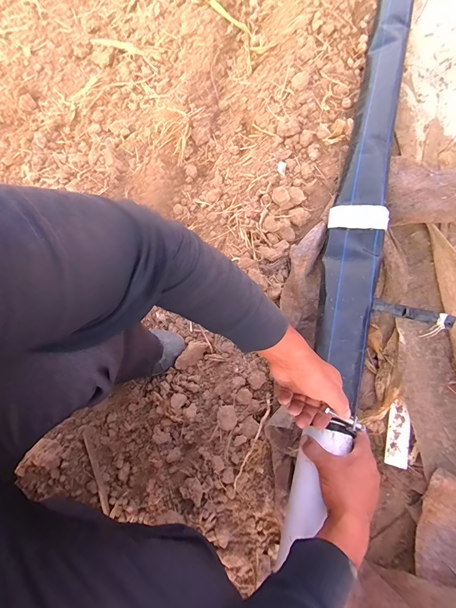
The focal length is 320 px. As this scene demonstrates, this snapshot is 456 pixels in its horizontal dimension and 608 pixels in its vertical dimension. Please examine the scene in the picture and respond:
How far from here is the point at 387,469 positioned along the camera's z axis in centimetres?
60.8

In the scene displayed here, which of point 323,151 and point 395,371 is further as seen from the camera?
point 323,151

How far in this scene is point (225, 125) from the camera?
3.092 ft

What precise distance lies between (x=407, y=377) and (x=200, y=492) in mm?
451

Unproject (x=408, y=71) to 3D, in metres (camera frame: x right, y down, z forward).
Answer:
(0.532, -0.685, 0.936)

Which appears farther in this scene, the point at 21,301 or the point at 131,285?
the point at 131,285

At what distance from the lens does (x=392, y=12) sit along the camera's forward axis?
0.978m

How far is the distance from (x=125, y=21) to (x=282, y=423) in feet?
4.693

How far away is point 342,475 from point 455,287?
484mm

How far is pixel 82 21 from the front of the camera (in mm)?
1146

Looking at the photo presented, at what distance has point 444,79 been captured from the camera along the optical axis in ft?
3.031

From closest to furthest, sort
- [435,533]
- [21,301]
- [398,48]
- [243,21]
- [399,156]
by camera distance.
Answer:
[21,301]
[435,533]
[399,156]
[398,48]
[243,21]

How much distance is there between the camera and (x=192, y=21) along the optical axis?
1040mm

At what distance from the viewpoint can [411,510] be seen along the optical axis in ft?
1.869

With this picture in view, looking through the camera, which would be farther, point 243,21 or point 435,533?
point 243,21

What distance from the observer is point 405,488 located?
0.591 metres

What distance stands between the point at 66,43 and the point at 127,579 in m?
1.468

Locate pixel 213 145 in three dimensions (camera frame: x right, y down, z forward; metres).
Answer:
(-0.042, -0.462, 0.924)

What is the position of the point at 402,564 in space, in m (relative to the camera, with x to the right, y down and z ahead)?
(0.298, 0.446, 0.543)

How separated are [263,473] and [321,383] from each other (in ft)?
0.941

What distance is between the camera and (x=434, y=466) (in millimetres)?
563

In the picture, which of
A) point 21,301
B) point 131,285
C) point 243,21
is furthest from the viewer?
point 243,21

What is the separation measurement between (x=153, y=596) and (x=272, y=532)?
0.944 ft
